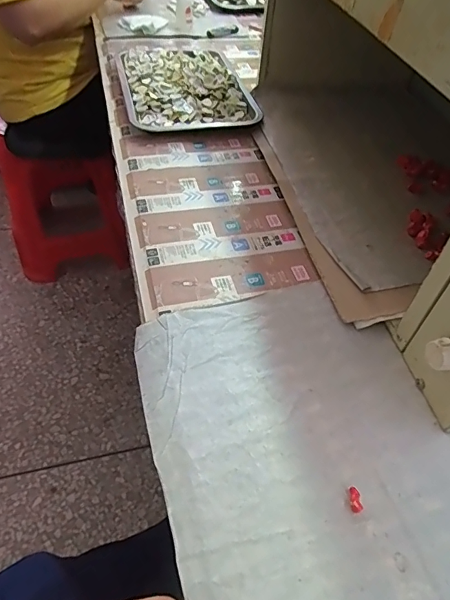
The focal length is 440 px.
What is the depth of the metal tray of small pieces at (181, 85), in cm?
75.6
